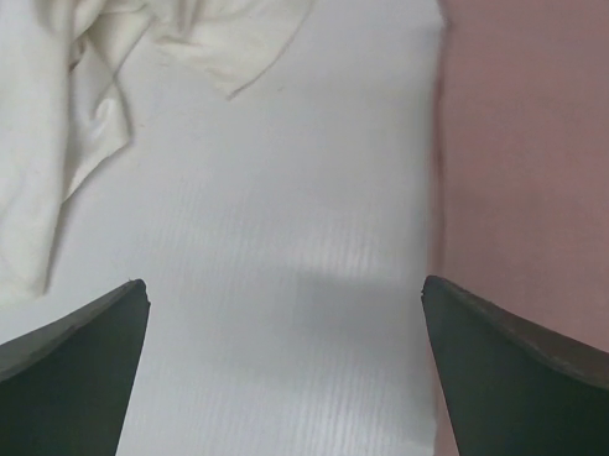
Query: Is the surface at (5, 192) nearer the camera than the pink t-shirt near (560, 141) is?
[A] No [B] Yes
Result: [A] No
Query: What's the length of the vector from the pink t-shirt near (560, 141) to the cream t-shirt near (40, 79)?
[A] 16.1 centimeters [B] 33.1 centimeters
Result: [B] 33.1 centimeters
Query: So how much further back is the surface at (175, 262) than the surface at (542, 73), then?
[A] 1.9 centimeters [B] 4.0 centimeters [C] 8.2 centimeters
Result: [C] 8.2 centimeters
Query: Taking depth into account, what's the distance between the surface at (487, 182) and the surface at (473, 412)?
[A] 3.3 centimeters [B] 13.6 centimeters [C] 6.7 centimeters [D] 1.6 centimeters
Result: [B] 13.6 centimeters
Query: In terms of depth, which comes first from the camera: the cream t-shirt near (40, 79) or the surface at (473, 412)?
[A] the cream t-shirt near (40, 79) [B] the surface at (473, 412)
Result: [B] the surface at (473, 412)
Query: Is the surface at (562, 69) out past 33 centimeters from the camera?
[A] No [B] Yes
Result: [A] No
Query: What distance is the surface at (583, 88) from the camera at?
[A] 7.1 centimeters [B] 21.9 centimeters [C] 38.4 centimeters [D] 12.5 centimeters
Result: [B] 21.9 centimeters
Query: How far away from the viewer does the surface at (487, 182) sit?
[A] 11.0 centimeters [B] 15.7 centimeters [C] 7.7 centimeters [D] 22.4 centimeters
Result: [D] 22.4 centimeters
